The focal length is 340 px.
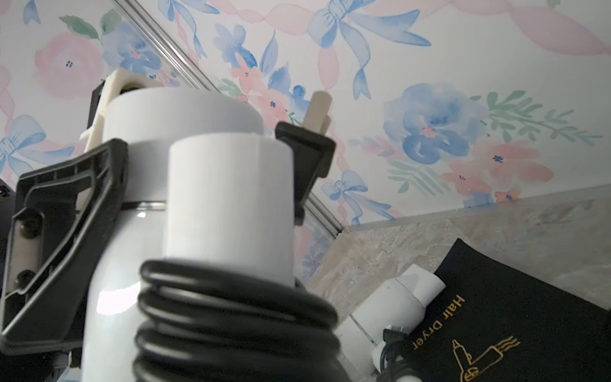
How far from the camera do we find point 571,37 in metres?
0.42

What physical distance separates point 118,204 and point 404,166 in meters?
0.62

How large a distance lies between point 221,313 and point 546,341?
43.2 cm

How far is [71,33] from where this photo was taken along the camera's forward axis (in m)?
0.71

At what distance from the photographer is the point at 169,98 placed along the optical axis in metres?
0.11

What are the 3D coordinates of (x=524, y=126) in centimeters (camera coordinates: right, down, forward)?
(28.5, -8.1, 51.4)

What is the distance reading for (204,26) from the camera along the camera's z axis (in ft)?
2.44

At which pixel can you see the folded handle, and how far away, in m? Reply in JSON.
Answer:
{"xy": [230, 206], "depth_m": 0.077}

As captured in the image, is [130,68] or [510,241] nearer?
[510,241]

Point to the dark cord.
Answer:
(235,317)

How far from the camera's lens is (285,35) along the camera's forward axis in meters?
0.64

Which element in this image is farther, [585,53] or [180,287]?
[585,53]

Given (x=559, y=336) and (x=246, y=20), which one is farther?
(x=246, y=20)

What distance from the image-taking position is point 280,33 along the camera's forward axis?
2.104 ft

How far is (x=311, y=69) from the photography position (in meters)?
0.66

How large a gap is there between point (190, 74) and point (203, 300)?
2.906ft

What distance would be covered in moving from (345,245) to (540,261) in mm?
438

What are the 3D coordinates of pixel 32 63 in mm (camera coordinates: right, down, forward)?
(-599, -262, 654)

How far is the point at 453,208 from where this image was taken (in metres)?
0.68
